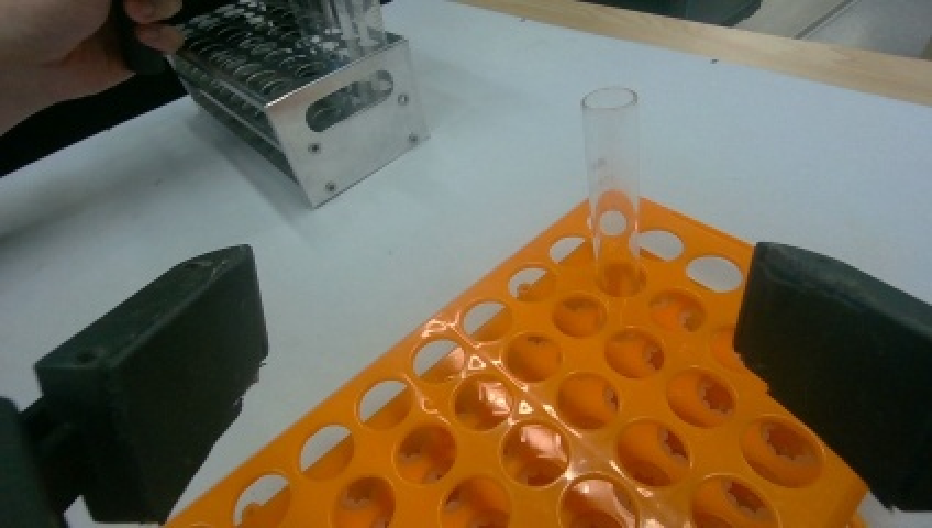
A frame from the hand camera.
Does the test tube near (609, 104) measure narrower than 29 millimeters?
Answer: yes
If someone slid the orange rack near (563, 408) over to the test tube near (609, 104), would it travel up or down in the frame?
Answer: up
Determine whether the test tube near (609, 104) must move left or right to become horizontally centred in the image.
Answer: left
